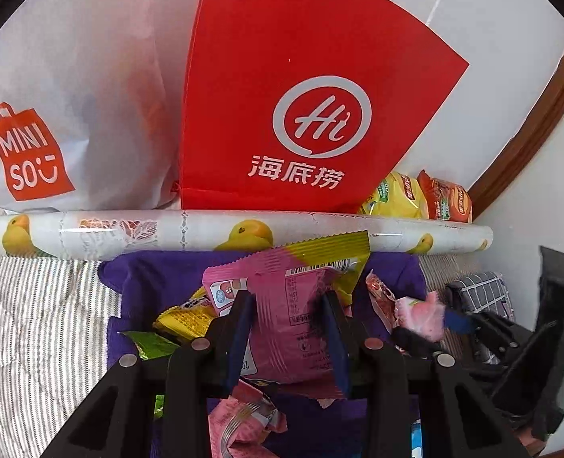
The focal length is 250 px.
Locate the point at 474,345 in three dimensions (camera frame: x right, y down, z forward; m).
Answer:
(0.302, 0.182, 0.264)

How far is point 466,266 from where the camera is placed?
0.41 meters

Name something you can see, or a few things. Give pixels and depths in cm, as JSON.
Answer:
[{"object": "magenta snack packet", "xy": [290, 316], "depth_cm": 11.0}]

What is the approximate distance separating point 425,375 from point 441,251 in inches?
14.77

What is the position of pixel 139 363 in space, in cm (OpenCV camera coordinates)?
(-4.7, 4.4, 6.2)

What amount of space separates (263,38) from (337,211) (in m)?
0.22

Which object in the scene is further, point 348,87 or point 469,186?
point 469,186

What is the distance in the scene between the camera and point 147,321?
6.94 inches

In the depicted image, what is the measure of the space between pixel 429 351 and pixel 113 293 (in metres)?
0.28

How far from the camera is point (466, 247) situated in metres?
0.38

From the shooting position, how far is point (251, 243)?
219 millimetres

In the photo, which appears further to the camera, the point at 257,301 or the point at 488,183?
the point at 488,183

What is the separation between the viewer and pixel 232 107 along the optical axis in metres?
0.17

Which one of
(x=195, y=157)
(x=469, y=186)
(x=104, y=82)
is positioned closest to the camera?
(x=104, y=82)

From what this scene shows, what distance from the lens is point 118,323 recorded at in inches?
5.93

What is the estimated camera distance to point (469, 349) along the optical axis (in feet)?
0.89

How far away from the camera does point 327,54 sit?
13.8cm

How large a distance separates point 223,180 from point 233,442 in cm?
22.3
